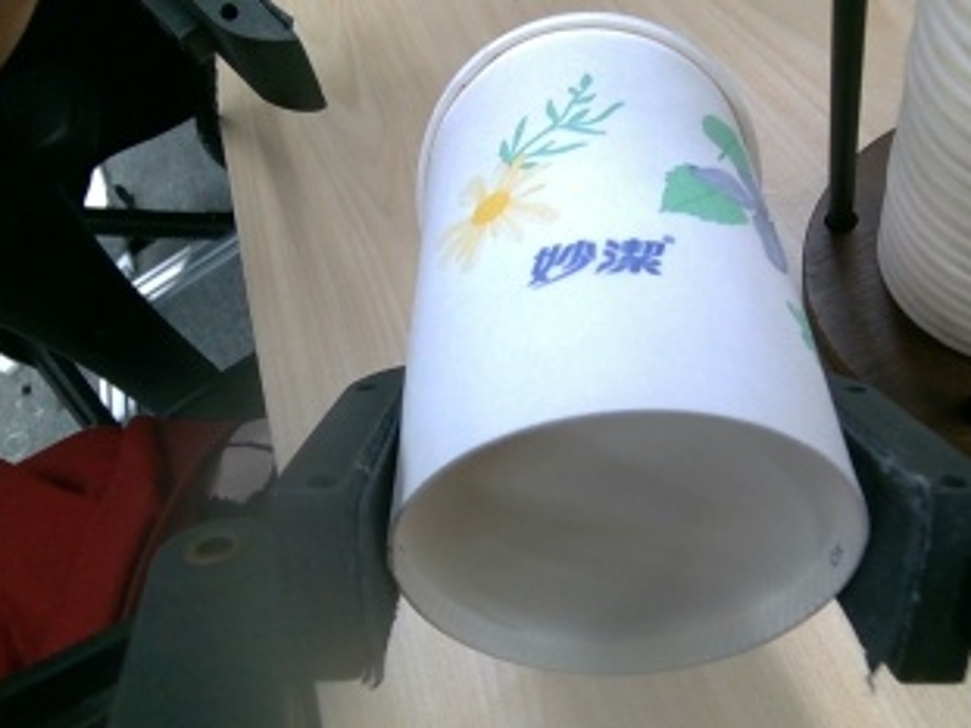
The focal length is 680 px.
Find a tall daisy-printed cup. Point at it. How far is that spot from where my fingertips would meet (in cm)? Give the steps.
Where the fingertips would meet: at (595, 413), depth: about 11.2 cm
Tall daisy-printed cup: at (629, 517), depth: about 6.4 cm
Forward = object depth - fingertip depth = 6.4 - 11.2 = -4.8 cm
Right of the fingertips: about -0.1 cm
Down from the fingertips: about 0.7 cm
Straight-line distance = sqrt(forward^2 + right^2 + down^2) = sqrt((-4.8)^2 + (-0.1)^2 + 0.7^2) = 4.9 cm
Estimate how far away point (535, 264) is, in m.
0.07
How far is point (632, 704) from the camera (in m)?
0.17
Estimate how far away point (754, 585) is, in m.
0.07
